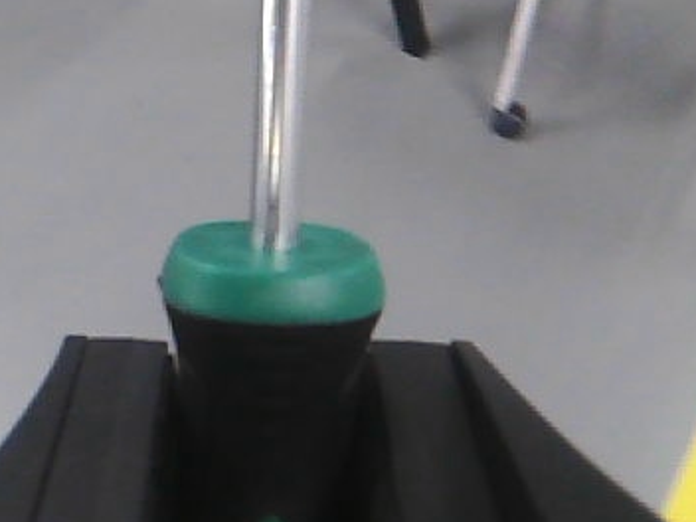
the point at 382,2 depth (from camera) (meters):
1.8
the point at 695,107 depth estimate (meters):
1.7
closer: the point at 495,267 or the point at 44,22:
point at 495,267
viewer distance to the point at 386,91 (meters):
1.7
